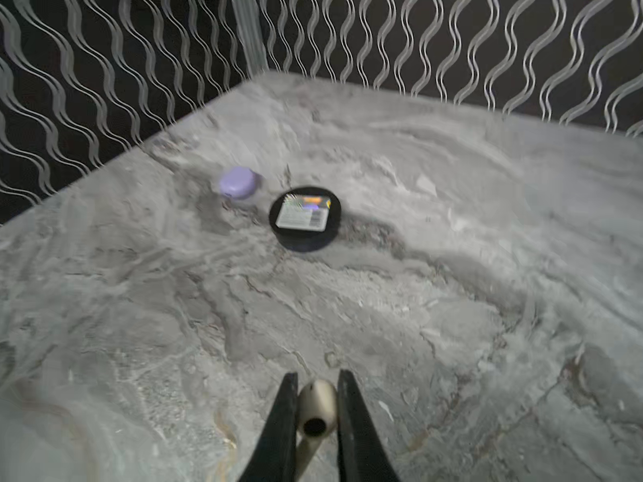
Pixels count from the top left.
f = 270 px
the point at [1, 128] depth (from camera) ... 0.374 m
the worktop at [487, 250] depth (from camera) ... 0.280 m
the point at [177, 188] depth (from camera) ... 0.383 m
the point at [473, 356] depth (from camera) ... 0.218 m
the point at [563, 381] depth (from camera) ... 0.203 m
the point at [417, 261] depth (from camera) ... 0.278 m
